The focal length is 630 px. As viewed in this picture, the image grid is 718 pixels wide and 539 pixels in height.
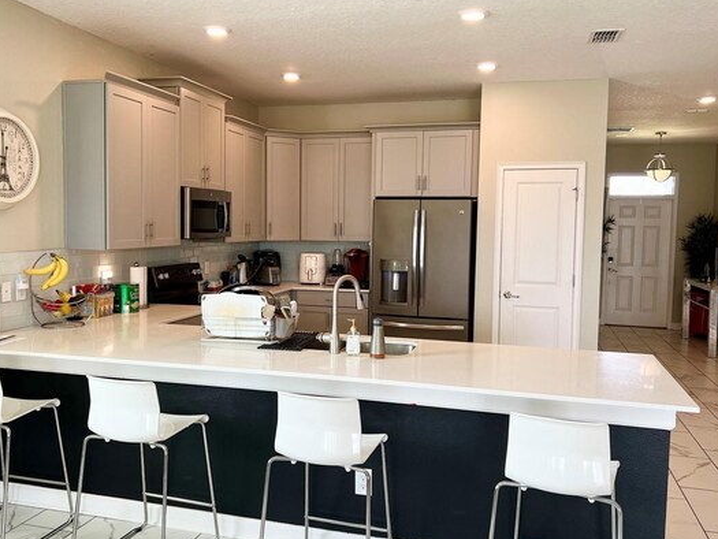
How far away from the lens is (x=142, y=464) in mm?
2989

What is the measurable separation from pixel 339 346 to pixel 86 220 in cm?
181

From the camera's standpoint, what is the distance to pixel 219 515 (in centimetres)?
311

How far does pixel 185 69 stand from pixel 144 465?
123 inches

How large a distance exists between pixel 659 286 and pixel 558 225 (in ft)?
17.0

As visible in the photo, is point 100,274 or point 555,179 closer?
point 100,274

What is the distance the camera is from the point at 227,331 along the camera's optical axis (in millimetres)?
3198

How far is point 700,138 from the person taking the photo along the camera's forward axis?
8664 mm

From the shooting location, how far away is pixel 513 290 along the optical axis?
17.8ft

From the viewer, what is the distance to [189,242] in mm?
4900

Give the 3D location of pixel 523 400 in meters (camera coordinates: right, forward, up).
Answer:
(0.68, 2.63, -0.54)

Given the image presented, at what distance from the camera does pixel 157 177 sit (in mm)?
4259

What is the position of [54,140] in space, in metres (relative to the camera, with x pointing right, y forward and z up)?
(-1.84, 3.76, 0.78)

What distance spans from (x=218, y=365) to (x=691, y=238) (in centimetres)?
824

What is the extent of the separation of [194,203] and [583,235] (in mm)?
3148

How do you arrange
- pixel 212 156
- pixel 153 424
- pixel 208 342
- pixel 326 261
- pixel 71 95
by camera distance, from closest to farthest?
pixel 153 424, pixel 208 342, pixel 71 95, pixel 212 156, pixel 326 261

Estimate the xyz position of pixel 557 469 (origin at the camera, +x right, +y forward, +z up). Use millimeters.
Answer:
(695, 2228, -703)

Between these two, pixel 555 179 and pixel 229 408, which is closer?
pixel 229 408

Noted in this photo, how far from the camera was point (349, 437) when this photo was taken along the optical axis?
2.42 m

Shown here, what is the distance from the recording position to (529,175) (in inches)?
209

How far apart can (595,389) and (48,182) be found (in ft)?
10.5

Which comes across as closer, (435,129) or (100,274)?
(100,274)

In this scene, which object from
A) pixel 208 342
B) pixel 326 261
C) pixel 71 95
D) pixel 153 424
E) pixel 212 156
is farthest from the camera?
pixel 326 261
